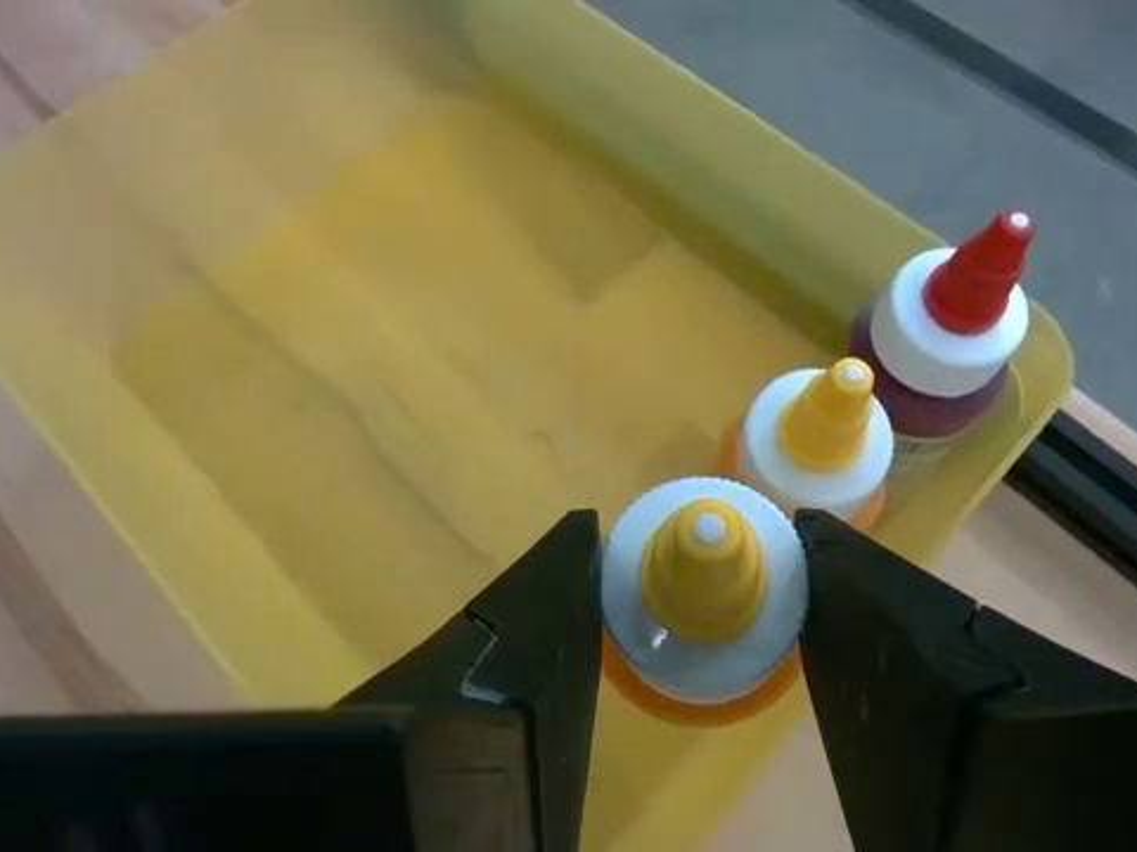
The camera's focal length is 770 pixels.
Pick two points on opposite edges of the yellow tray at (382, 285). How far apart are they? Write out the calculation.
True span ≈ 23.1 cm
Edges: (86, 485), (703, 83)
Apparent span = √((703 - 86)² + (485 - 83)²) = 736 px
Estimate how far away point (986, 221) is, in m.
1.301
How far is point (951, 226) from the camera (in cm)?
129.7
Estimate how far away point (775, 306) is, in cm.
26.0
